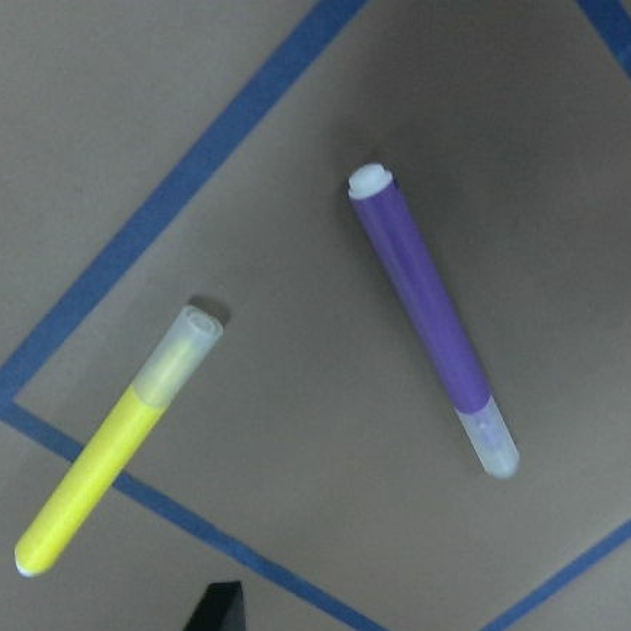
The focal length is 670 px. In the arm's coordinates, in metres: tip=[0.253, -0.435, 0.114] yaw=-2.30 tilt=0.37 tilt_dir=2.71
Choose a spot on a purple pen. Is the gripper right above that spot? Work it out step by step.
Purple pen: pixel (378, 199)
Going straight down, the gripper lands at: (393, 374)
Gap right in the image ≈ -0.005 m
Gap up in the image ≈ 0.072 m
Image right, in the arm's axes = (cos(yaw), sin(yaw)) = (cos(-2.30), sin(-2.30)) = (-0.666, -0.746)
Image up, in the arm's axes = (-sin(yaw), cos(yaw)) = (0.746, -0.666)
Move = gap right × image right + gap up × image up = -0.005 × (-0.666, -0.746) + 0.072 × (0.746, -0.666) = (0.057, -0.044) m
Target = tip + move = (0.253, -0.435) + (0.057, -0.044) = (0.310, -0.479) m
Distance to move = √(0.057² + (-0.044)²) = 0.072 m
Lined up (within 0.02 m)? 0.072 ≥ 0.02, so no
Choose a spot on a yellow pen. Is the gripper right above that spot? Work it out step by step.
Yellow pen: pixel (194, 333)
Going straight down, the gripper lands at: (393, 374)
Gap right in the image ≈ -0.069 m
Gap up in the image ≈ 0.029 m
Image right, in the arm's axes = (cos(yaw), sin(yaw)) = (cos(-2.30), sin(-2.30)) = (-0.666, -0.746)
Image up, in the arm's axes = (-sin(yaw), cos(yaw)) = (0.746, -0.666)
Move = gap right × image right + gap up × image up = -0.069 × (-0.666, -0.746) + 0.029 × (0.746, -0.666) = (0.068, 0.032) m
Target = tip + move = (0.253, -0.435) + (0.068, 0.032) = (0.321, -0.403) m
Distance to move = √(0.068² + 0.032²) = 0.075 m
Lined up (within 0.02 m)? 0.075 ≥ 0.02, so no
